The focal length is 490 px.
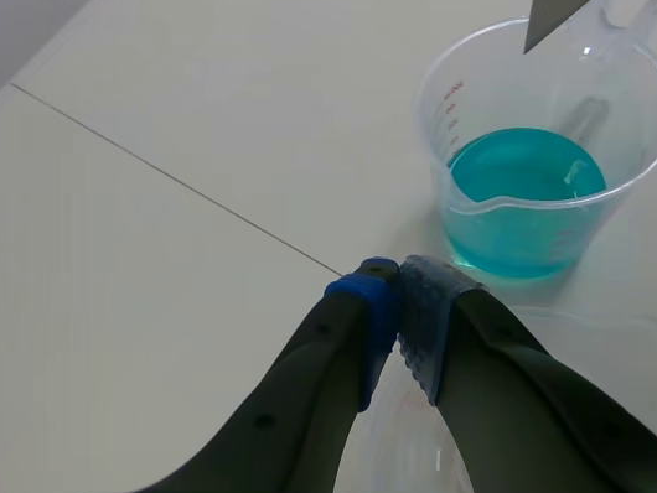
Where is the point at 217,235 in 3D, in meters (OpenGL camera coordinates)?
(-0.067, 0.006, -0.300)

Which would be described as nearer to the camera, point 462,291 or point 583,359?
point 462,291

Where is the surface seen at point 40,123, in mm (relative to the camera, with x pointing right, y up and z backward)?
(-221, 95, -388)

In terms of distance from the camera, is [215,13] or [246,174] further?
[215,13]

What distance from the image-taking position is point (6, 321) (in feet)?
1.016

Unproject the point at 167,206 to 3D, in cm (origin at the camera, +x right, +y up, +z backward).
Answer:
(-10.3, 2.6, -32.0)

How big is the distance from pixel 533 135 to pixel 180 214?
21.4cm

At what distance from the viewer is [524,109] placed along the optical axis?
0.799 feet

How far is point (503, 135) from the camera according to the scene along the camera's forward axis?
0.253 metres

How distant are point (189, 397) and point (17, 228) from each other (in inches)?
7.36

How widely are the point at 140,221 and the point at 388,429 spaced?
0.669 ft

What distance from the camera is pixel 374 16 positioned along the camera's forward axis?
0.353m

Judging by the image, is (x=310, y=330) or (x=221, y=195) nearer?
(x=310, y=330)

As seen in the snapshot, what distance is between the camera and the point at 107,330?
289 millimetres

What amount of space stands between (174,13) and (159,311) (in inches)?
10.29

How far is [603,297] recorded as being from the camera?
22.7 cm

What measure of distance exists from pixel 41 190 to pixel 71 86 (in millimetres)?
98

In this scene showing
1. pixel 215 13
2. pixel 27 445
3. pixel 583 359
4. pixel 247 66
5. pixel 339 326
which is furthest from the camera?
pixel 215 13

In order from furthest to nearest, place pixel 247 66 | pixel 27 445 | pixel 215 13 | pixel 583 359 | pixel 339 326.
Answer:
1. pixel 215 13
2. pixel 247 66
3. pixel 27 445
4. pixel 583 359
5. pixel 339 326

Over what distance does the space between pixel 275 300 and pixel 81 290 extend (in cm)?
12.9

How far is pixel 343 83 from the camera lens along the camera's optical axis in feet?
1.085

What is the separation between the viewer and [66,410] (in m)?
0.272

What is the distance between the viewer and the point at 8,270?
1.078 feet
